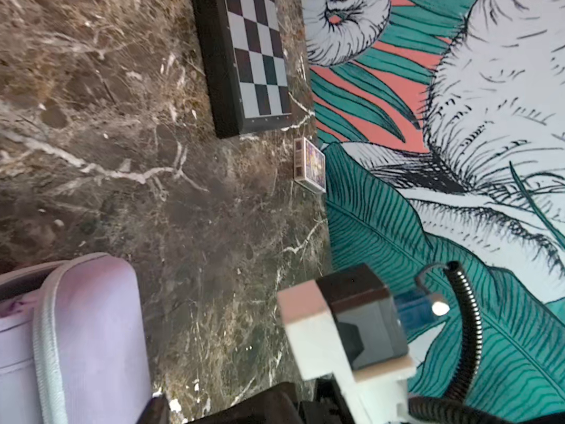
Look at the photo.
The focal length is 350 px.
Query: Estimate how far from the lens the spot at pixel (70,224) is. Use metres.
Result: 0.198
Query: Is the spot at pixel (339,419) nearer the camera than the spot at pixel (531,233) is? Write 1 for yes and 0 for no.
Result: 1
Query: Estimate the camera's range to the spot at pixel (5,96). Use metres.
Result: 0.167
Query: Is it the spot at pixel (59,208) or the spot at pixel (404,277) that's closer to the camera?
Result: spot at pixel (59,208)
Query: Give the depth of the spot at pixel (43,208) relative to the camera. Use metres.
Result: 0.183
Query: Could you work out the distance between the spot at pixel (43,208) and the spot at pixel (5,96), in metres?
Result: 0.061
